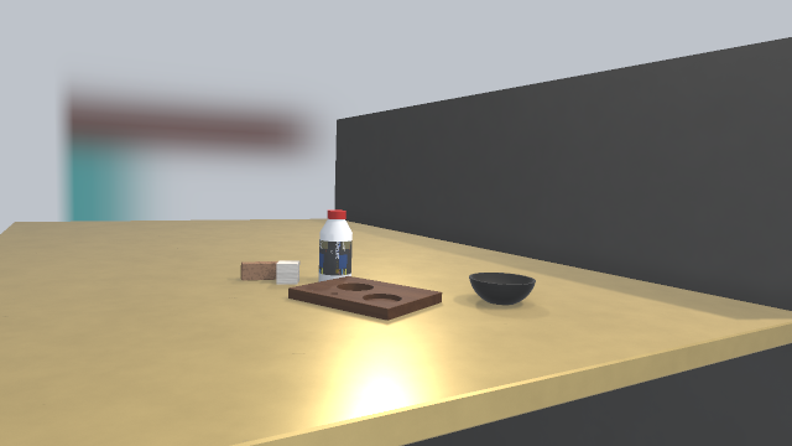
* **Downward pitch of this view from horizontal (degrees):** 5
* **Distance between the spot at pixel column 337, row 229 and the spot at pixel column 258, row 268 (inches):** 6
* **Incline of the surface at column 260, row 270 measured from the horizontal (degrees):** 89
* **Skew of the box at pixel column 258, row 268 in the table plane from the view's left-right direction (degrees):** 22
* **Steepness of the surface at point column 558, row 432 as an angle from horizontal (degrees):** 90
